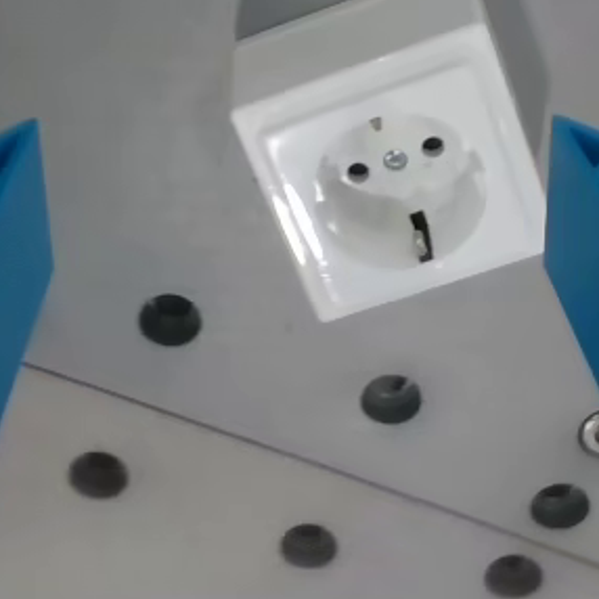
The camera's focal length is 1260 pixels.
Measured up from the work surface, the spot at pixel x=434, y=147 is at 39 mm.
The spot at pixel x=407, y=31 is 35 mm above the work surface.
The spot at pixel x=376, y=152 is 39 mm above the work surface.
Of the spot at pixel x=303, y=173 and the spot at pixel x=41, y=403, the spot at pixel x=41, y=403 is lower.
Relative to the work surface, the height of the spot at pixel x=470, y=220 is 45 mm.
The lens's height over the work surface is 308 mm.
